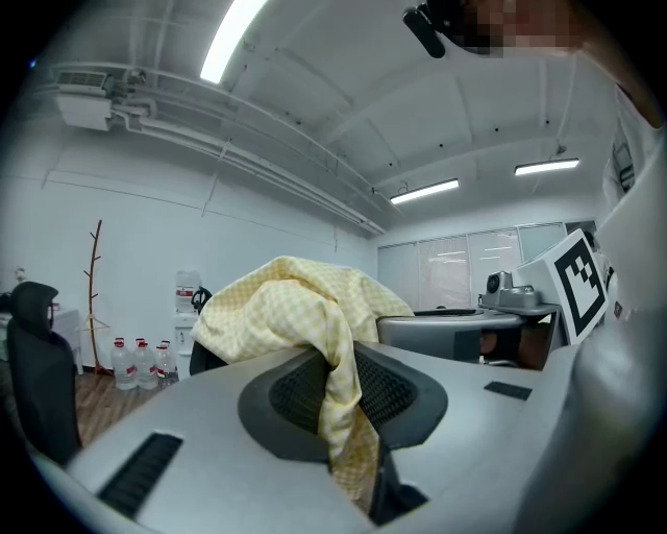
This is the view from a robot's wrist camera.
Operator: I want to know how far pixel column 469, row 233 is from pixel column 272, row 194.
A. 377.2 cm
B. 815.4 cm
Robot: A
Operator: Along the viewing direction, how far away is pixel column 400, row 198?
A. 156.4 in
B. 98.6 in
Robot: B
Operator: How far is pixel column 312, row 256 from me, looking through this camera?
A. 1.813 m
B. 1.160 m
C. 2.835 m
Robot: C
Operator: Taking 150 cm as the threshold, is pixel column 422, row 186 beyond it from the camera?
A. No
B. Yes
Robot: B
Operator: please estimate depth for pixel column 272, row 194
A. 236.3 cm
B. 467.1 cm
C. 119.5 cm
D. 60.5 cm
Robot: A
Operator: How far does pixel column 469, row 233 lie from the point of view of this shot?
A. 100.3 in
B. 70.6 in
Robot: A
